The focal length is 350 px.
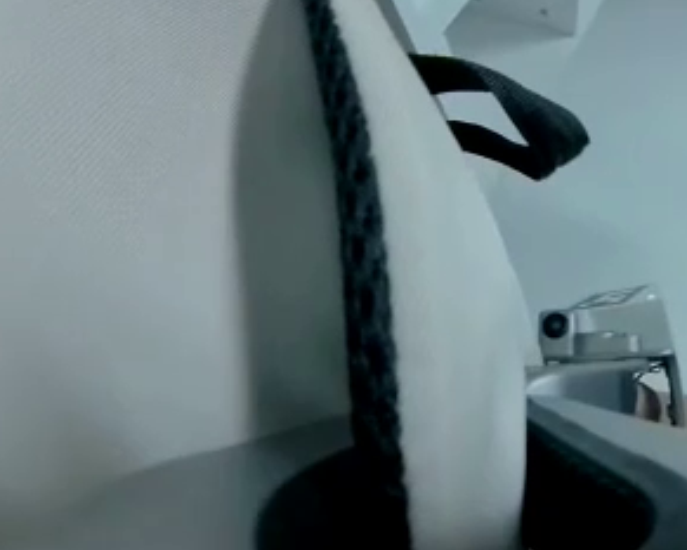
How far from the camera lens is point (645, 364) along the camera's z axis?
0.15 metres

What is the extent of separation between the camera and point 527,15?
420 mm

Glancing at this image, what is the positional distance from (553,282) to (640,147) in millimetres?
391

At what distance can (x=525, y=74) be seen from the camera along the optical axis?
1.403 ft

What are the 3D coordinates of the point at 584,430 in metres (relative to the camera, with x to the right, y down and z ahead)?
(0.053, 0.040, 0.070)

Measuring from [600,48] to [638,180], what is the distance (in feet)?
1.40

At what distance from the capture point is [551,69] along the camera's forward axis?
40.9cm

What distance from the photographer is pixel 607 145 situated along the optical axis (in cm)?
61.9

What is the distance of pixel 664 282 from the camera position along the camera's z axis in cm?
51.8

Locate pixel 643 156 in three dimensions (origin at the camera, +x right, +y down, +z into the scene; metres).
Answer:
(0.648, -0.257, 0.569)

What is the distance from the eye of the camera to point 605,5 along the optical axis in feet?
2.18

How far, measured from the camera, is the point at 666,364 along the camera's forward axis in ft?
0.47

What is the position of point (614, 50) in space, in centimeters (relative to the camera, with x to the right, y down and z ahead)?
(67.5, -60.1, 63.4)

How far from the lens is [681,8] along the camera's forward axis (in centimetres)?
53.2

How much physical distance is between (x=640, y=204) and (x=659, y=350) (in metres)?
0.64
